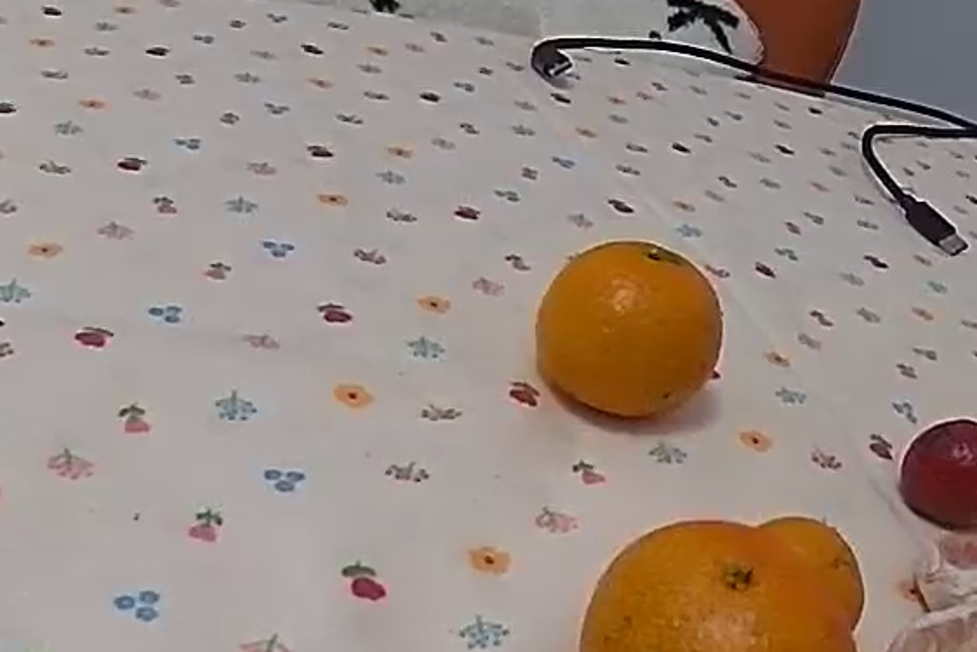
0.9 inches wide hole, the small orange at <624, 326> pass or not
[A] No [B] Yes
A
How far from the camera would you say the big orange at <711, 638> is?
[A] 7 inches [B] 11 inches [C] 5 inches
A
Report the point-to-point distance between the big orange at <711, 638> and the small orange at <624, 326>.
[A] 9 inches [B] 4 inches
B
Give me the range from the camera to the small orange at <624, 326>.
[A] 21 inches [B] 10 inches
B
